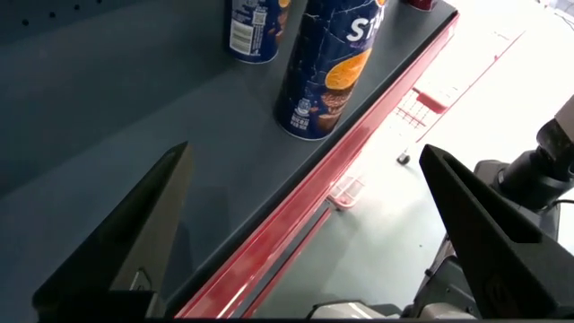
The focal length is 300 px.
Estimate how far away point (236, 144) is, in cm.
26.2
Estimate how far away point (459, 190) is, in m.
0.100
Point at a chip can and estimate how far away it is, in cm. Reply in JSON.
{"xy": [342, 21], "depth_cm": 19.7}
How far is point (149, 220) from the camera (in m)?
0.080
